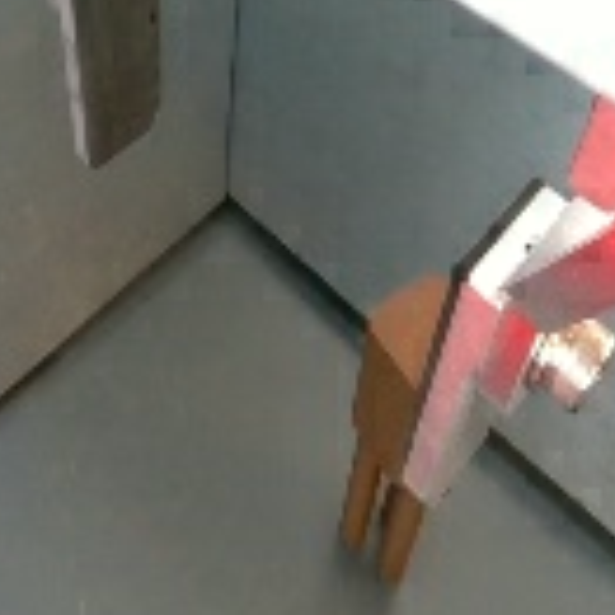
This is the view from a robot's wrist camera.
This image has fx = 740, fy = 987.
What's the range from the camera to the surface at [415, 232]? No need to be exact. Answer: Estimated at 37 cm.
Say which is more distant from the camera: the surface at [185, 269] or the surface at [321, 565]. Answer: Farther: the surface at [185, 269]
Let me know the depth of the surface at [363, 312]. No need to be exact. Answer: It's roughly 37 cm from the lens.
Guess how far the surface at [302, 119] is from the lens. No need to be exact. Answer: Somewhere near 40 cm.
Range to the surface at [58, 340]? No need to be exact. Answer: Looks like 35 cm.
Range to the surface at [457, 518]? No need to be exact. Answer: 33 cm.
